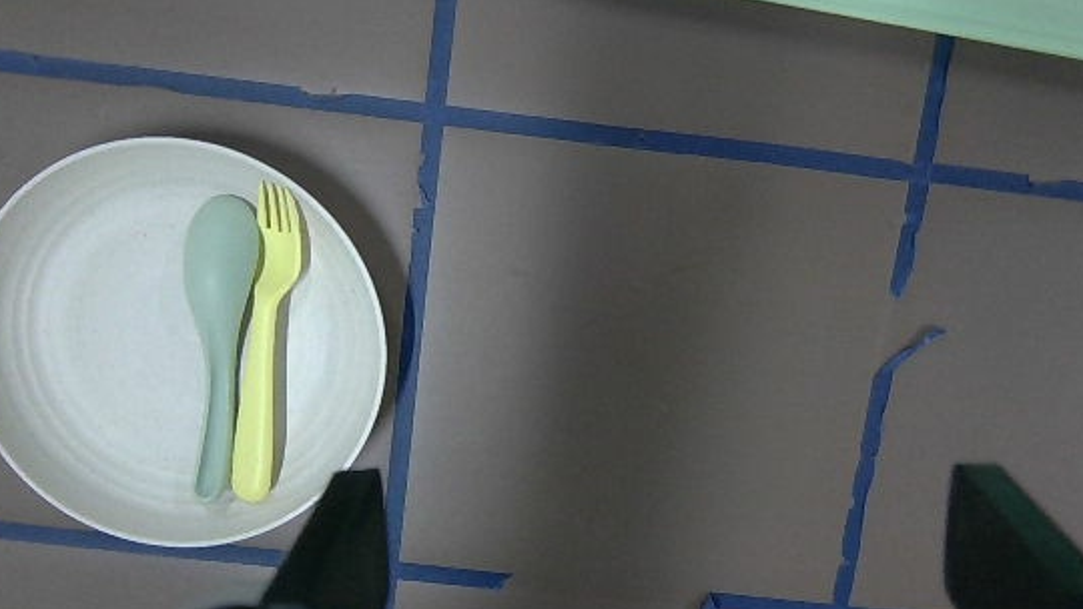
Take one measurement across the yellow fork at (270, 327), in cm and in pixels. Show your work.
Actual span ≈ 15.5 cm
Opposite edges: (253, 502), (284, 189)
Apparent span = sqrt((284 - 253)^2 + (502 - 189)^2) = 315 px
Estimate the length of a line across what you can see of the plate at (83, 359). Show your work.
Actual span ≈ 20.0 cm
Opposite edges: (28, 483), (313, 198)
Apparent span = sqrt((313 - 28)^2 + (483 - 198)^2) = 403 px
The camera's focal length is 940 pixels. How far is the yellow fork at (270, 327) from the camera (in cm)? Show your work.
Distance = focal length * actual span / apparent span = 940 * 15.5 / 315 = 46.3 cm
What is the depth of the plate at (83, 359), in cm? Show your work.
Distance = focal length * actual span / apparent span = 940 * 20.0 / 403 = 46.7 cm
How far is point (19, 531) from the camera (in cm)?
48.4
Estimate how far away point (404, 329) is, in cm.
46.8
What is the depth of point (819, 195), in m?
0.459
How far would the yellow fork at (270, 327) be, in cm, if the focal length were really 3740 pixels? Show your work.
Distance = focal length * actual span / apparent span = 3740 * 15.5 / 315 = 184.0 cm
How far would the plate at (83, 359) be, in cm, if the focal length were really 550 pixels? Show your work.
Distance = focal length * actual span / apparent span = 550 * 20.0 / 403 = 27.3 cm
